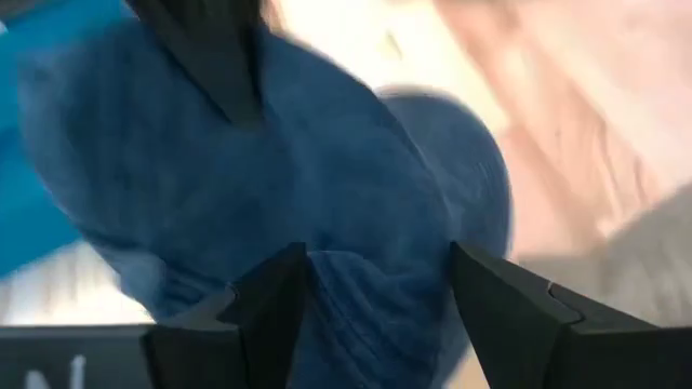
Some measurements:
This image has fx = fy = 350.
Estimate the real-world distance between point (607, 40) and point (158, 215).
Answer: Approx. 30 centimetres.
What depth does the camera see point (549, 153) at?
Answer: Approx. 22 centimetres.
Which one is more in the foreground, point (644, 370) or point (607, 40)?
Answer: Point (644, 370).
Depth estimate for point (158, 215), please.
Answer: Approx. 11 centimetres.
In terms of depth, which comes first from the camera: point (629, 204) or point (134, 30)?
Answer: Point (134, 30).
